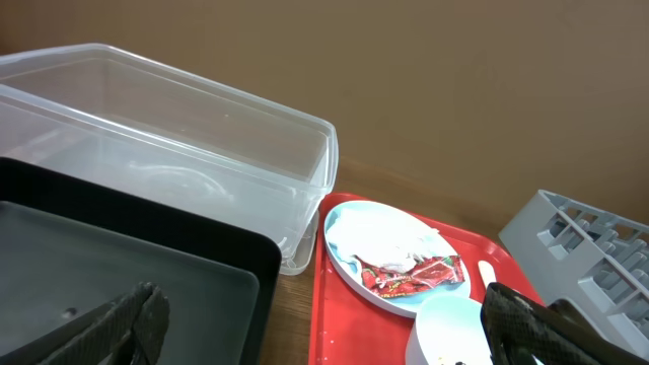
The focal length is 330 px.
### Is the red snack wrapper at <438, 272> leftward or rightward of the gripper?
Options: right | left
right

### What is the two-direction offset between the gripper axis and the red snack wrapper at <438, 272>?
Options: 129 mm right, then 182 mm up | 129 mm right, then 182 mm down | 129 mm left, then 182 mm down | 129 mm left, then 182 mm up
129 mm right, then 182 mm down

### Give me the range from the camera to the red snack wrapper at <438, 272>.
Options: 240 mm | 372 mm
372 mm

